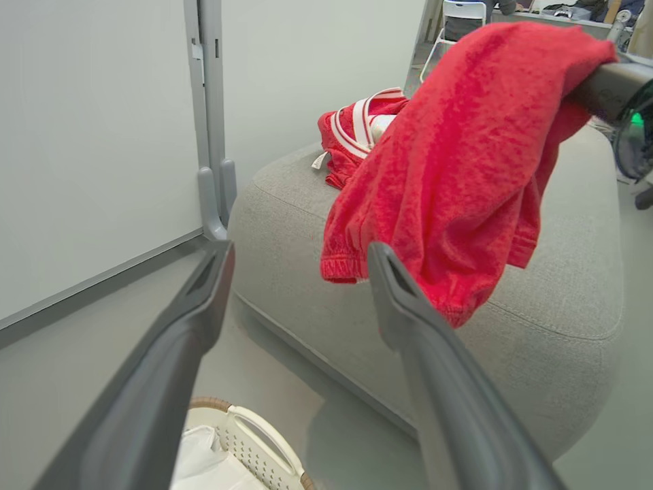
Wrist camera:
deeper of the spot at 226,185 and the spot at 69,331: The spot at 226,185.
depth of the spot at 24,222: 19.0 inches.
the spot at 487,329 range from camera: 14.6 inches.
the spot at 275,35 depth from viewpoint: 29.2 inches.
nearer of the spot at 129,278 and the spot at 45,69: The spot at 45,69.
direct distance the spot at 487,329–the spot at 226,185: 25.8 inches.
Distance (the spot at 69,331, the spot at 129,278): 6.8 inches.
